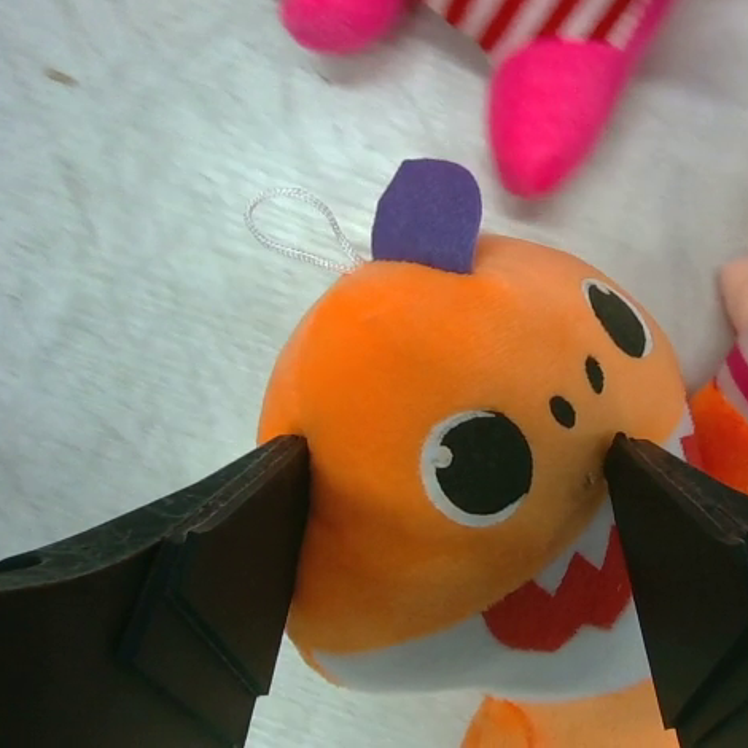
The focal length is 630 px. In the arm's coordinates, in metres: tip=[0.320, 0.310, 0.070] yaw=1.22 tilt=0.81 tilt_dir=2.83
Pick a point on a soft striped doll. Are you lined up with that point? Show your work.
Soft striped doll: pixel (564, 46)
Spot straight below the gripper: (450, 442)
Offset right in the image ≈ 0.029 m
Offset up in the image ≈ 0.104 m
Image right, in the arm's axes = (cos(yaw), sin(yaw)) = (cos(1.22), sin(1.22)) = (0.344, 0.939)
Image up, in the arm's axes = (-sin(yaw), cos(yaw)) = (-0.939, 0.344)
Move = offset right × image right + offset up × image up = 0.029 × (0.344, 0.939) + 0.104 × (-0.939, 0.344) = (-0.088, 0.063) m
Goal = tip + move = (0.320, 0.310) + (-0.088, 0.063) = (0.232, 0.373) m
Distance to move = √((-0.088)² + 0.063²) = 0.108 m
Lined up (within 0.02 m)? 0.108 ≥ 0.02, so no
